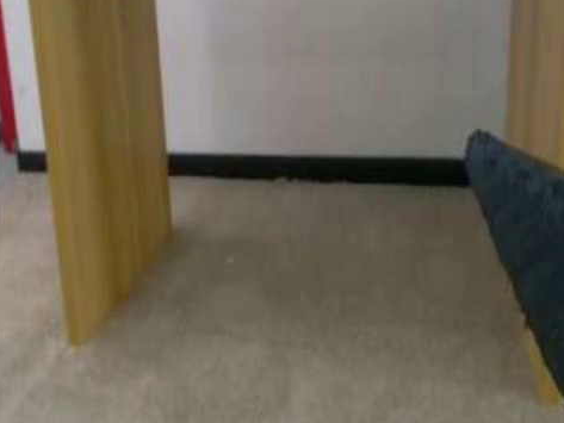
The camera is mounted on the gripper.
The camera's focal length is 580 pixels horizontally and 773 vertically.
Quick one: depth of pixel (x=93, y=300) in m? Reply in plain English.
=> From the lens, pixel (x=93, y=300) is about 0.96m away.
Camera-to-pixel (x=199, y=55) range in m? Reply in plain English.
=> Pixel (x=199, y=55) has a depth from the camera of 1.49m.
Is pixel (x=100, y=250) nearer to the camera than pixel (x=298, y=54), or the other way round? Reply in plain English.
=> For pixel (x=298, y=54) versus pixel (x=100, y=250), closer to the camera is pixel (x=100, y=250).
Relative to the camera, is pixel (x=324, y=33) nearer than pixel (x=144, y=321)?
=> Nope
